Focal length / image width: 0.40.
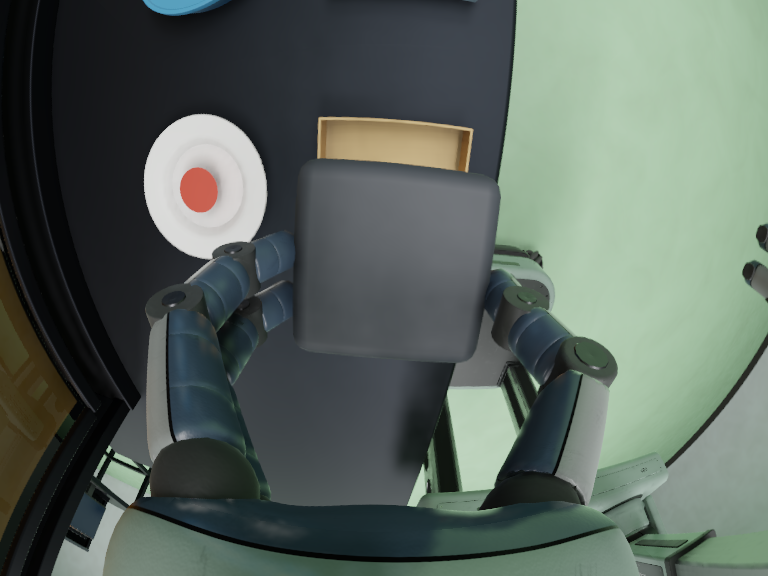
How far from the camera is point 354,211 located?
109mm

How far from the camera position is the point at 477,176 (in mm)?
108

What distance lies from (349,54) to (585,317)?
5.099 feet

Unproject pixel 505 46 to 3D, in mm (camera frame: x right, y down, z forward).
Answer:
(130, -259, 244)

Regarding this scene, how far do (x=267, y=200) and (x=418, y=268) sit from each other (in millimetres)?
287

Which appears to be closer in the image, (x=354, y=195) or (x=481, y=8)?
(x=354, y=195)

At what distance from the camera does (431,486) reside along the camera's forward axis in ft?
2.35

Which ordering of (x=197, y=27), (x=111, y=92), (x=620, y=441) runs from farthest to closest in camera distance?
(x=620, y=441)
(x=111, y=92)
(x=197, y=27)

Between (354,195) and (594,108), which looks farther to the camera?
(594,108)

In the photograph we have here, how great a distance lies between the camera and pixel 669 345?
1.47 m

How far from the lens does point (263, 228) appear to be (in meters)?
0.36

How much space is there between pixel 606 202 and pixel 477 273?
1334mm

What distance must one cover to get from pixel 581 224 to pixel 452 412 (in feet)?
4.01

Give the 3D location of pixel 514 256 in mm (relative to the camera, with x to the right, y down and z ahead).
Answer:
(455, -110, 1015)

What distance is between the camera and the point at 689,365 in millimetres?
1605

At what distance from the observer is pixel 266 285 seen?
0.40m

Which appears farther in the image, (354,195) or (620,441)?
(620,441)

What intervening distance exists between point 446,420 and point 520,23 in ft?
4.45

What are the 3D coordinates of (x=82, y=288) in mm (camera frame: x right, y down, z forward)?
(-562, 1, 385)

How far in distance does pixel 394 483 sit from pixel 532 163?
112.8 cm

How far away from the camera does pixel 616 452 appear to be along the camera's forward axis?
7.268 ft

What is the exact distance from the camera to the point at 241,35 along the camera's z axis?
23.6 cm

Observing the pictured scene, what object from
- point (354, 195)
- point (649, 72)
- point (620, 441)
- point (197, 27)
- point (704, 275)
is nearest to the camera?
point (354, 195)
